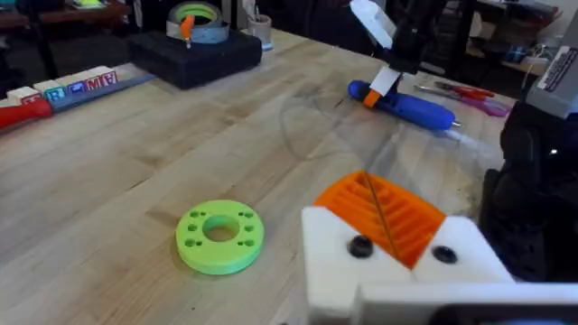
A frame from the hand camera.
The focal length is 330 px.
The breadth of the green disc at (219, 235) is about 9 centimetres.
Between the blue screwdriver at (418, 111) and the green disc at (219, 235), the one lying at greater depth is the blue screwdriver.
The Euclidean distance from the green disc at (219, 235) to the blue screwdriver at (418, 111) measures 45 centimetres.
